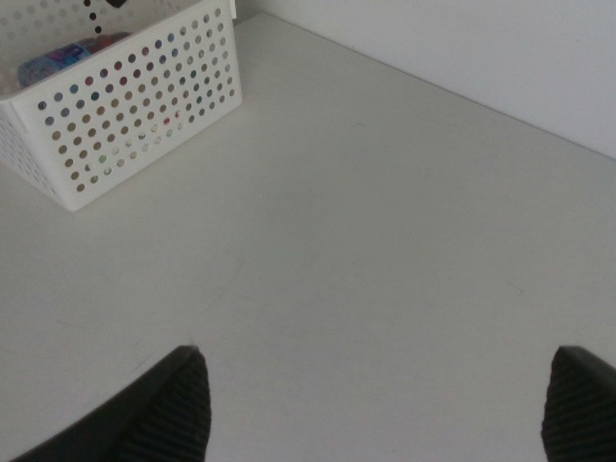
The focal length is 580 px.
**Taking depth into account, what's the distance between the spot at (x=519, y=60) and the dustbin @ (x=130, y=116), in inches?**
15.9

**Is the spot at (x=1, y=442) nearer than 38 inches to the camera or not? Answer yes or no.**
yes

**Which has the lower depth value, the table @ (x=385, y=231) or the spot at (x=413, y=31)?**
table @ (x=385, y=231)

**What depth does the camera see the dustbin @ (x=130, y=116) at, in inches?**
22.9

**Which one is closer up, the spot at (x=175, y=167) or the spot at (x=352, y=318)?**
spot at (x=352, y=318)

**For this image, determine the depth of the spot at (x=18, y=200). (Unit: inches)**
24.9

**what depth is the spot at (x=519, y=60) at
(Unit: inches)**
23.8

